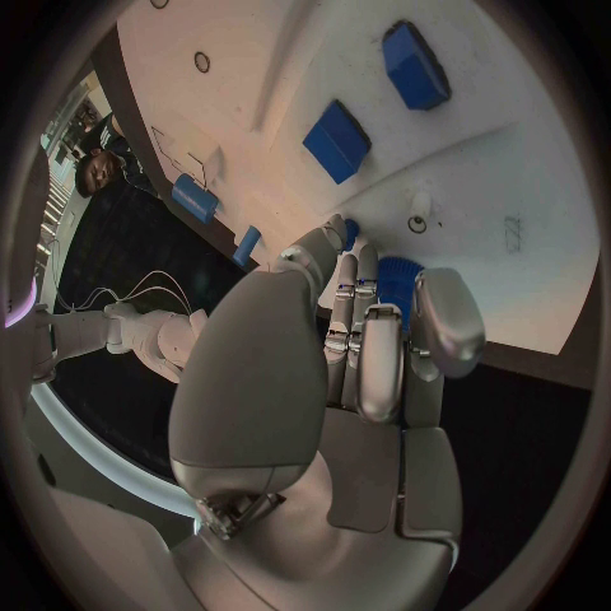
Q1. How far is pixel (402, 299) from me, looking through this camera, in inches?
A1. 4.7in

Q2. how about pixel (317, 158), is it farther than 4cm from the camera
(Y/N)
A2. Y

